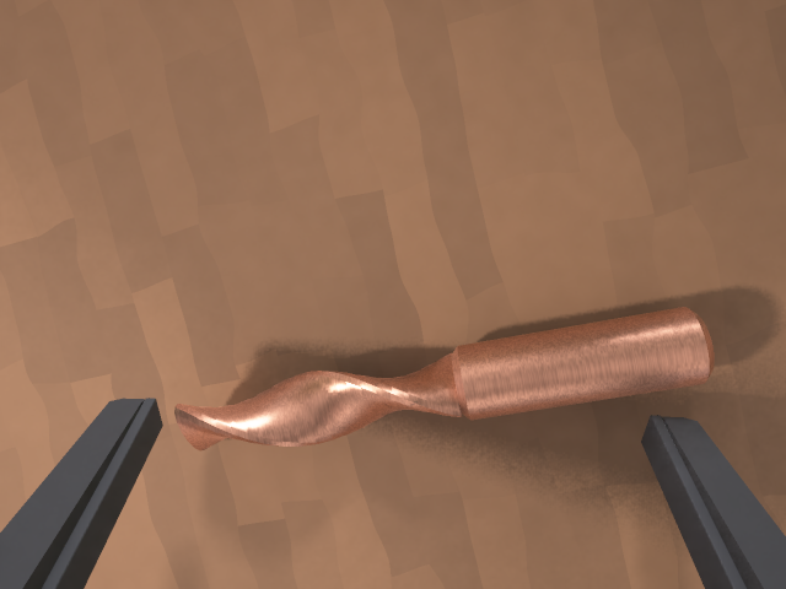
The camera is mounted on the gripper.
What's the distance from my viewpoint to the drill bit?
3.7 inches
Please say distance from gripper finger tip until pixel x=206, y=200.
2.1 inches
What is the lateral distance, with direction, from the gripper tips to the drill bit?
0.4 inches to the right
